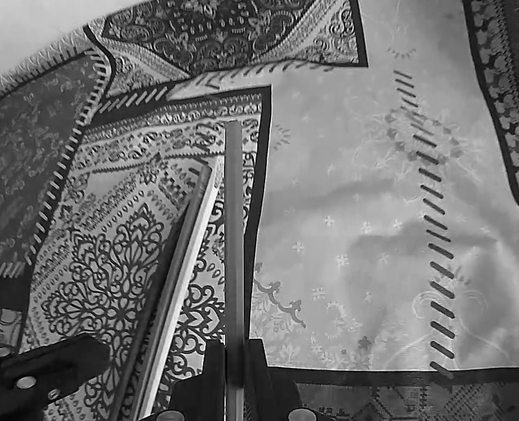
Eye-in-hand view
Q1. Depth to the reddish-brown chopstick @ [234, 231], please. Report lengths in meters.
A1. 0.14 m

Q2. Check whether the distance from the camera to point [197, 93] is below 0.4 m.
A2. yes

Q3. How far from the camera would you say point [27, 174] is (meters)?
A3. 0.29 m

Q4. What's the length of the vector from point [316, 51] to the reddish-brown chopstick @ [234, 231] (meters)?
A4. 0.20 m

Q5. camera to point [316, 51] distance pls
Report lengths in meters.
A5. 0.27 m

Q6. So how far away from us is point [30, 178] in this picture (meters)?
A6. 0.28 m

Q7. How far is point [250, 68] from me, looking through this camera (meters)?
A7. 0.26 m

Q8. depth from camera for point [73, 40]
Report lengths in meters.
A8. 0.29 m

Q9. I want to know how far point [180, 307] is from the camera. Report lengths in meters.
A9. 0.18 m

